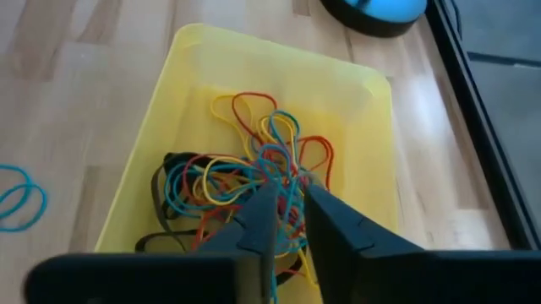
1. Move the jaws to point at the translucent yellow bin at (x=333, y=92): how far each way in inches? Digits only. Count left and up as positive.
-2, 0
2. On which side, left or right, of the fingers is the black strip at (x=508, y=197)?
right
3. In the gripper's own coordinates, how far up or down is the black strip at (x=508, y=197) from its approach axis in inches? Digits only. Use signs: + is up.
-4
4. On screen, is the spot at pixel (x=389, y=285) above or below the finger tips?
below
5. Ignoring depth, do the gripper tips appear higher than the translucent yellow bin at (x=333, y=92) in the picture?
no
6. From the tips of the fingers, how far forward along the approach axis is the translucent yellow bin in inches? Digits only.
7
